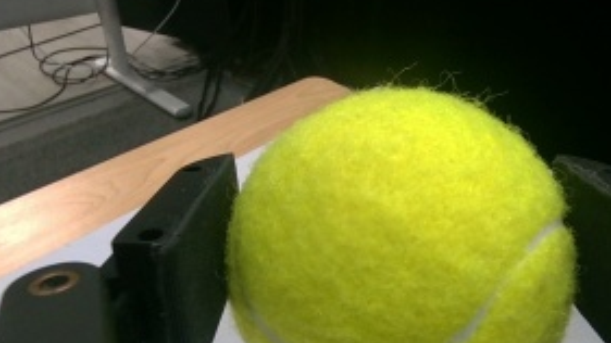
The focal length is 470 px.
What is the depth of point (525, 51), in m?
1.02
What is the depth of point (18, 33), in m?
2.02
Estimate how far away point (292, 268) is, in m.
0.08
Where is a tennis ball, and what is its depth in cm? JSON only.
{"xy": [398, 257], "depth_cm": 7.7}
